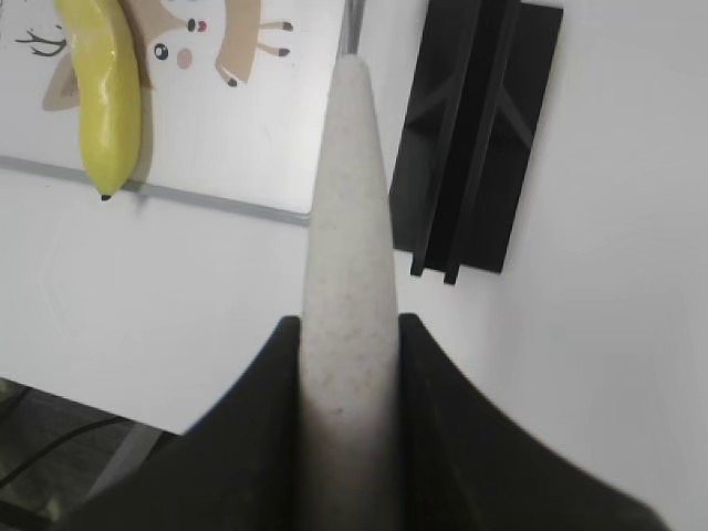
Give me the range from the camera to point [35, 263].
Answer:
391 mm
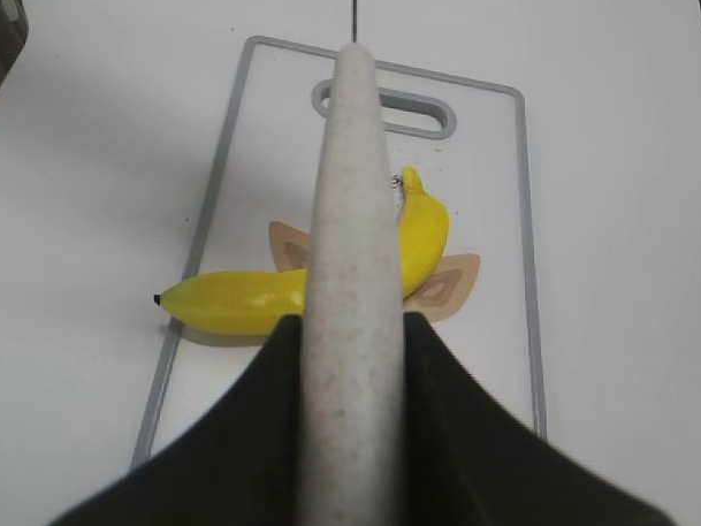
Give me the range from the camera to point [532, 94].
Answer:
442 mm
